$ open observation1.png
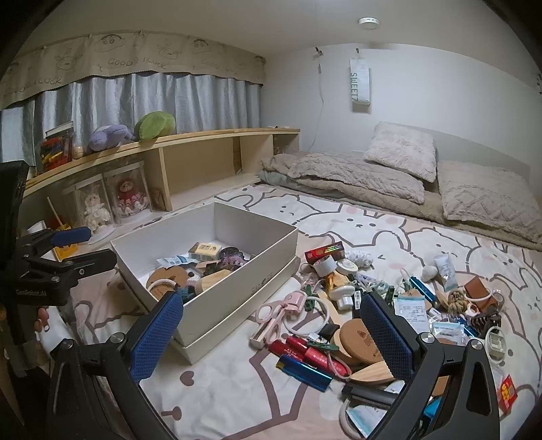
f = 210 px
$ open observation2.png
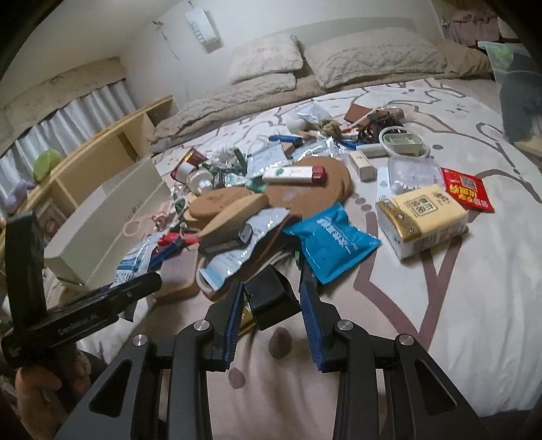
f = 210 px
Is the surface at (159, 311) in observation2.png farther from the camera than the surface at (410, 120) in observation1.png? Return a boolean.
False
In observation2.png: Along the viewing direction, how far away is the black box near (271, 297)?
Approximately 0.105 meters
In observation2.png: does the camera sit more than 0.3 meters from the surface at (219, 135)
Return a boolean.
True
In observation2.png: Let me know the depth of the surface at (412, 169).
Approximately 0.197 meters
